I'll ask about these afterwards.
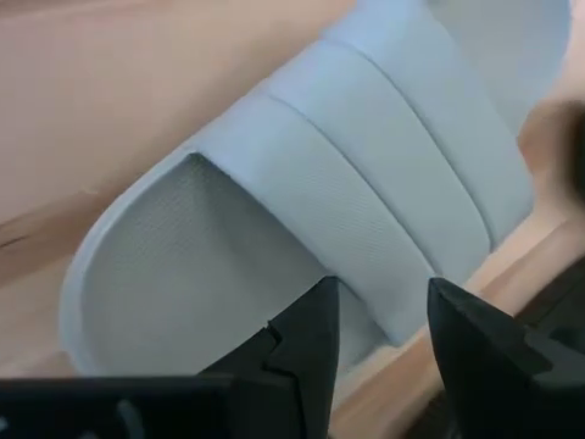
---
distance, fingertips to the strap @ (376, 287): 1.7 cm.
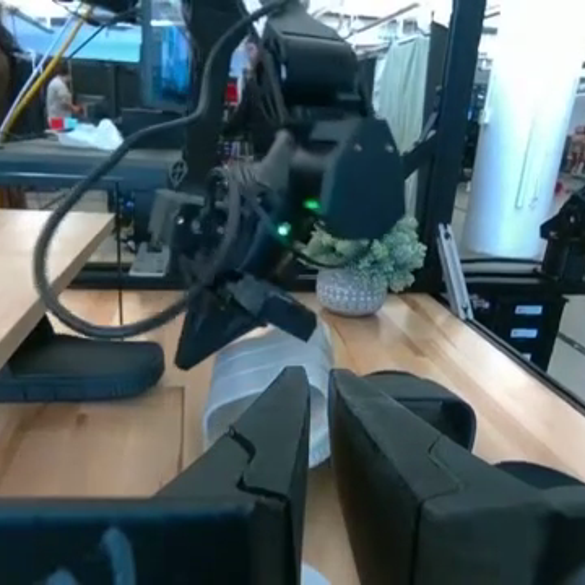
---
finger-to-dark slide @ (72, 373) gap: 35.8 cm.
